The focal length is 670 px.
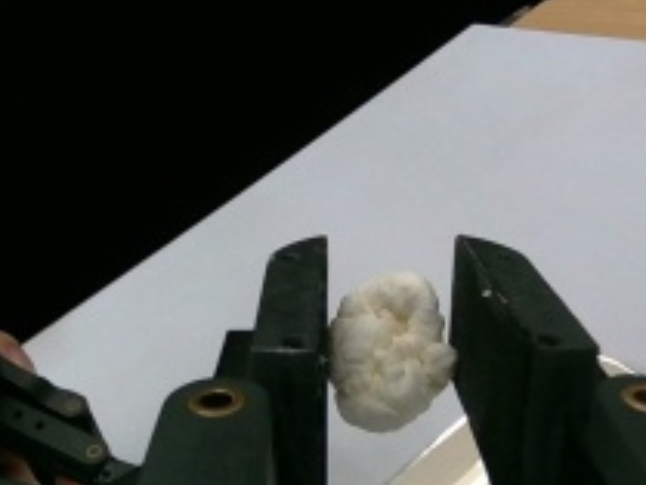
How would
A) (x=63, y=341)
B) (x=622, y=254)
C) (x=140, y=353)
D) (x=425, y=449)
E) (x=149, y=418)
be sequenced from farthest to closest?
(x=63, y=341)
(x=140, y=353)
(x=149, y=418)
(x=622, y=254)
(x=425, y=449)

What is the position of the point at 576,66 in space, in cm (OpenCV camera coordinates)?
(18.1, -12.6, 47.6)

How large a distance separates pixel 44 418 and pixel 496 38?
48.0 cm

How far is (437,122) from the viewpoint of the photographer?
508 mm

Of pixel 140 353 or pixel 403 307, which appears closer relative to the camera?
pixel 403 307

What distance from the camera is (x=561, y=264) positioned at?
331mm

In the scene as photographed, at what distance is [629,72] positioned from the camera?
437mm

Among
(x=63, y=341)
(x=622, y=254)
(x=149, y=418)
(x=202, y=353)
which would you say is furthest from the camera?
(x=63, y=341)

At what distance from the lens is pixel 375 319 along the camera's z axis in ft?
0.283

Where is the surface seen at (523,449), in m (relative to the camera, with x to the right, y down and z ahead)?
(0.023, 0.023, 0.075)

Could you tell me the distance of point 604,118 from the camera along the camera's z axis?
41.0 cm

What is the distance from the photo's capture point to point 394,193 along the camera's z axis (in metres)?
0.454

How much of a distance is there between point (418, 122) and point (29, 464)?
0.373 metres

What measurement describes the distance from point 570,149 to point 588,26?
0.657 feet

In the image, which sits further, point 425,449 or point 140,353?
point 140,353

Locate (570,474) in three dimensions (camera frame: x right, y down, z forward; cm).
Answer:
(2.8, 2.6, 7.4)

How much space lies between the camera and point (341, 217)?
1.518 ft

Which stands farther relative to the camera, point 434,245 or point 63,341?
point 63,341

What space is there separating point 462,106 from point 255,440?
473 millimetres

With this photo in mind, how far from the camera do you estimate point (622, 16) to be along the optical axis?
530mm

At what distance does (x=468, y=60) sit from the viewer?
57.0cm

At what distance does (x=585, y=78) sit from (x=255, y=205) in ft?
0.852

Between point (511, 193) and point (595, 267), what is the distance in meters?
0.087
